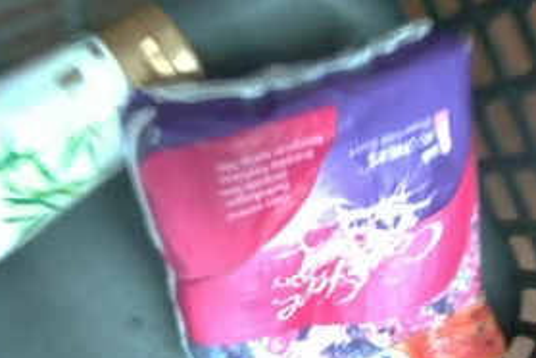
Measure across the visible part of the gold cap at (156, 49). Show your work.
Real span ≈ 2.5 cm
Opposite edges: (125, 71), (181, 33)
Apparent span = √((181 − 125)² + (71 − 33)²) = 68 px
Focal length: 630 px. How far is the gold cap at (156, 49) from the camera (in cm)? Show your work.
Depth = focal length × real span / apparent span = 630 × 2.5 / 68 = 23.2 cm
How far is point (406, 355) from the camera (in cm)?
28.3
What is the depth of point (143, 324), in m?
0.273
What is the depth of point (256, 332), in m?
0.221
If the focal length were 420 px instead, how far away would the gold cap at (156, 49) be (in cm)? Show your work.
Depth = focal length × real span / apparent span = 420 × 2.5 / 68 = 15.4 cm
